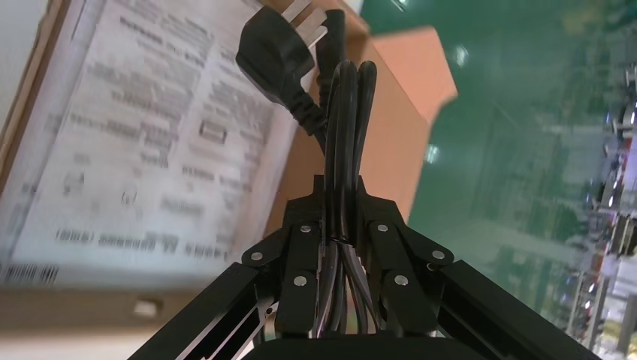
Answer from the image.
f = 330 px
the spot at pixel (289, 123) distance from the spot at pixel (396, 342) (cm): 23.8
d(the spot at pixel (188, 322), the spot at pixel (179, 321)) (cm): 0.2
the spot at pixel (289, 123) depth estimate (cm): 28.4
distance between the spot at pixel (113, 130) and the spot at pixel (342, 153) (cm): 14.9
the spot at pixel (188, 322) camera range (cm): 7.7
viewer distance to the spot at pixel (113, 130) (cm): 19.5
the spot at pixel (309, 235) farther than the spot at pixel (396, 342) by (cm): 4.4
